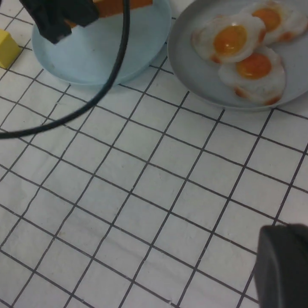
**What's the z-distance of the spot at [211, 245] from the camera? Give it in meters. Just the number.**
0.386

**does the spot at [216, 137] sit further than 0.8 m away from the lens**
No.

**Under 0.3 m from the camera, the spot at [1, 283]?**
No.

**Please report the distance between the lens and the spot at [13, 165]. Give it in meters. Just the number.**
0.454

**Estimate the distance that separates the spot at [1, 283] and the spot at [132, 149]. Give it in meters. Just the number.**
0.199

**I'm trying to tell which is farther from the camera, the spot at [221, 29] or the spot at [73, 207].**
spot at [221, 29]

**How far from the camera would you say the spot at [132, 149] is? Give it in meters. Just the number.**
0.444

